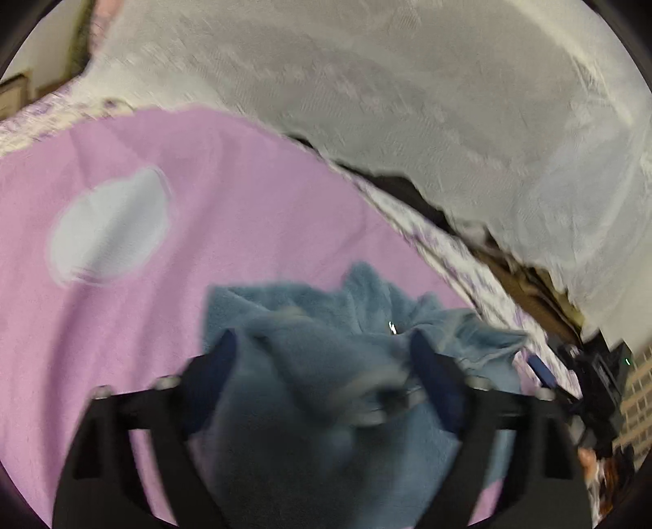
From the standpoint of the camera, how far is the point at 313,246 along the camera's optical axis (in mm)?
276

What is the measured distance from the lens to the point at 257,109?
445 millimetres

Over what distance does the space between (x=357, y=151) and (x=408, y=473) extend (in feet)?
1.717

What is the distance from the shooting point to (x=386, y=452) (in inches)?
5.10

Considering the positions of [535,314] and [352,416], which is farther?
[535,314]

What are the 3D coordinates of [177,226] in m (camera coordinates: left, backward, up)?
(0.138, -0.206, 0.038)

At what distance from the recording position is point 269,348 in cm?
13.5

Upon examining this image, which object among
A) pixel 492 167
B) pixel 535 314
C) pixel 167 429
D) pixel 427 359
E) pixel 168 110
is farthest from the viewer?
pixel 535 314

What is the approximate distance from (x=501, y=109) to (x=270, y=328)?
0.563 meters

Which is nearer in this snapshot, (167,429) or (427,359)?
(167,429)

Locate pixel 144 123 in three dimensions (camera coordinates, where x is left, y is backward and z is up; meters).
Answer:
(0.310, -0.299, 0.249)

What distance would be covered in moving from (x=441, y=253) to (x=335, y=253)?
0.718 ft

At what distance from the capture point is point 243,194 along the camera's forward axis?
27.3cm

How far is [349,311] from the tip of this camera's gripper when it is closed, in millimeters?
76

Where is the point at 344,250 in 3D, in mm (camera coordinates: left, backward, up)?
(-26, -299, 20)

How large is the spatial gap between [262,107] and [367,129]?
0.742 feet

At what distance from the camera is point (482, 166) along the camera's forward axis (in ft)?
1.369

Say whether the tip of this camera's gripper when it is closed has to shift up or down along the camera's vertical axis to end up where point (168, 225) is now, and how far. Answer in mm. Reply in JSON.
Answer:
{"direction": "up", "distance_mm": 74}

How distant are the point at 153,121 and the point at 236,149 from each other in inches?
7.72

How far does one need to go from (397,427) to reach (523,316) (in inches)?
17.71

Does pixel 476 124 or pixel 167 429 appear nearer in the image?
pixel 167 429

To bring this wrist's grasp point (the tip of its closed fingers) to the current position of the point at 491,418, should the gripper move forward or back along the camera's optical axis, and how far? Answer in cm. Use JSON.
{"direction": "back", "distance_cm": 8.1}

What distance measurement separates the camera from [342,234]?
31.4 cm

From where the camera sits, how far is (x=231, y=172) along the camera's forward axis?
0.943 ft

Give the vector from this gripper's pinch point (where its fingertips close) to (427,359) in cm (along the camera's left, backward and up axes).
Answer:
(-4.0, 4.5, -0.1)

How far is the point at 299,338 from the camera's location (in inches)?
5.76

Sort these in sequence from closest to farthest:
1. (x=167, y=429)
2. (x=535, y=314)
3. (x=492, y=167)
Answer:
(x=167, y=429) < (x=492, y=167) < (x=535, y=314)
